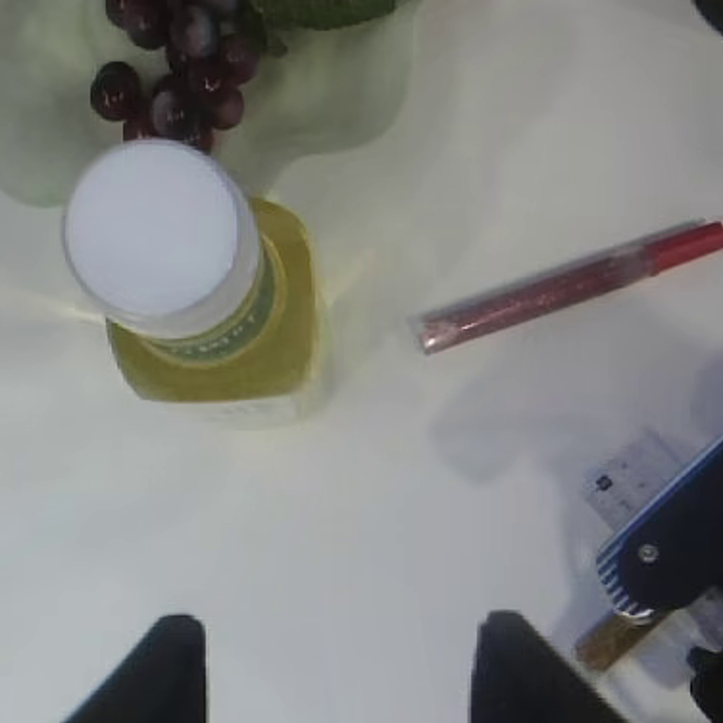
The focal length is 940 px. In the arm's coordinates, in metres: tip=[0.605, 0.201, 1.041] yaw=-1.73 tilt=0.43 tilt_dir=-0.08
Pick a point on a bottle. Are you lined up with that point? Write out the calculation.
Bottle: at (195, 270)
Where the gripper would land: (353, 546)
Offset right in the picture ≈ -0.032 m
Offset up in the picture ≈ 0.069 m
Picture right, in the arm's axes = (cos(yaw), sin(yaw)) = (cos(-1.73), sin(-1.73)) = (-0.159, -0.987)
Picture up, in the arm's axes = (-sin(yaw), cos(yaw)) = (0.987, -0.159)
Move = offset right × picture right + offset up × picture up = -0.032 × (-0.159, -0.987) + 0.069 × (0.987, -0.159) = (0.073, 0.021) m
Goal = tip + move = (0.605, 0.201) + (0.073, 0.021) = (0.678, 0.222) m
Length of the move = √(0.073² + 0.021²) = 0.076 m
Lined up (within 0.02 m)? 0.076 ≥ 0.02, so no
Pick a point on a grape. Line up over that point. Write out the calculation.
Grape: at (118, 87)
Where the gripper would land: (353, 546)
Offset right in the picture ≈ -0.095 m
Offset up in the picture ≈ 0.182 m
Picture right, in the arm's axes = (cos(yaw), sin(yaw)) = (cos(-1.73), sin(-1.73)) = (-0.159, -0.987)
Picture up, in the arm's axes = (-sin(yaw), cos(yaw)) = (0.987, -0.159)
Move = offset right × picture right + offset up × picture up = -0.095 × (-0.159, -0.987) + 0.182 × (0.987, -0.159) = (0.195, 0.065) m
Goal = tip + move = (0.605, 0.201) + (0.195, 0.065) = (0.800, 0.266) m
Length of the move = √(0.195² + 0.065²) = 0.206 m
Lined up already (within 0.02 m)? 0.206 ≥ 0.02, so no
